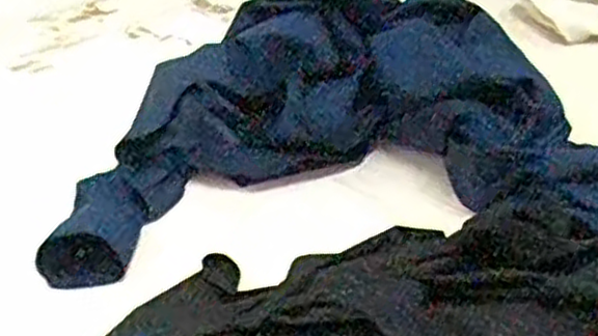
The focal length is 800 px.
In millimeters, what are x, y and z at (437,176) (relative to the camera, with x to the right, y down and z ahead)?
(132, 8, 753)

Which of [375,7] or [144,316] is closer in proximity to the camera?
[144,316]

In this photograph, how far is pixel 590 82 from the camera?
3.050ft

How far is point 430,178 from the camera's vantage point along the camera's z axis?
0.753 metres

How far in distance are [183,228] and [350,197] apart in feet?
0.499

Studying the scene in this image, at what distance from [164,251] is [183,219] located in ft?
0.160

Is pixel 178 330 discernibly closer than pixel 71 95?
Yes

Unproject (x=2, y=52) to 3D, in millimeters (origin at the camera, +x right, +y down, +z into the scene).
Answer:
(-419, -166, 1194)

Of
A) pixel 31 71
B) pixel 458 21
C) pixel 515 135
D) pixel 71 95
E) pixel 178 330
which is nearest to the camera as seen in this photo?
pixel 178 330

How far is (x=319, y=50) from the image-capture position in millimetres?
808

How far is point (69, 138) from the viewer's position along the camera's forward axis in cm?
88.9

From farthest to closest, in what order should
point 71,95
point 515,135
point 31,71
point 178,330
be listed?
1. point 31,71
2. point 71,95
3. point 515,135
4. point 178,330

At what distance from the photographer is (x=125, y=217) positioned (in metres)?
0.738

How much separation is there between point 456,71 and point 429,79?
0.028m

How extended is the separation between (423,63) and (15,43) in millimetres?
702

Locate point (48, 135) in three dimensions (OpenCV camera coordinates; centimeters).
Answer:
(-27.0, -3.6, 90.5)

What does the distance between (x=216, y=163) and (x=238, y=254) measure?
13.4cm

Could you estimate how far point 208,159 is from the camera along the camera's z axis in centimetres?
78.5

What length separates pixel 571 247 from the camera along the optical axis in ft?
1.899

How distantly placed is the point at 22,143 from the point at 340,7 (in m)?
0.376

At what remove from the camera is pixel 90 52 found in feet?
3.714

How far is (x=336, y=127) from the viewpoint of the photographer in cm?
79.1
